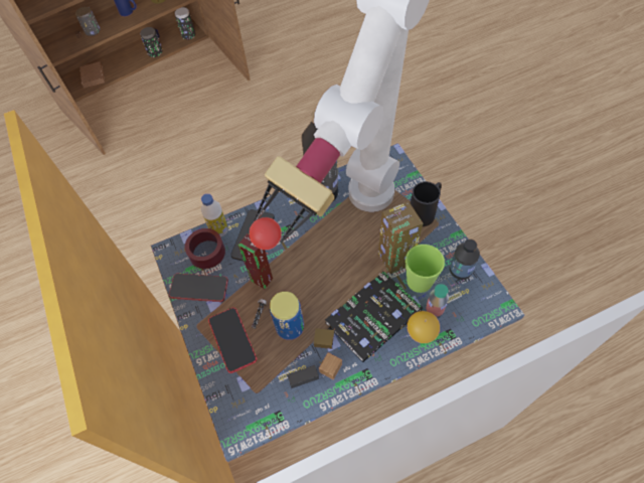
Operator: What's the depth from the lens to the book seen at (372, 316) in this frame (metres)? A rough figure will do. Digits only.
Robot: 1.3
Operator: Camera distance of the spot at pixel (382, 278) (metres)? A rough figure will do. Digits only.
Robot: 1.3
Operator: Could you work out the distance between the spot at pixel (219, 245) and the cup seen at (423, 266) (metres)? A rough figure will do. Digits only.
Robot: 0.5
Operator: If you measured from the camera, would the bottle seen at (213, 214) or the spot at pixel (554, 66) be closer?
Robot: bottle seen at (213, 214)
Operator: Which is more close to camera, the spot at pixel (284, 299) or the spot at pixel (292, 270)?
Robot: spot at pixel (284, 299)
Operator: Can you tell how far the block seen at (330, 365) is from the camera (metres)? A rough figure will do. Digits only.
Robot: 1.2
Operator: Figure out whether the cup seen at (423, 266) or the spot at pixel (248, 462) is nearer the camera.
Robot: cup seen at (423, 266)
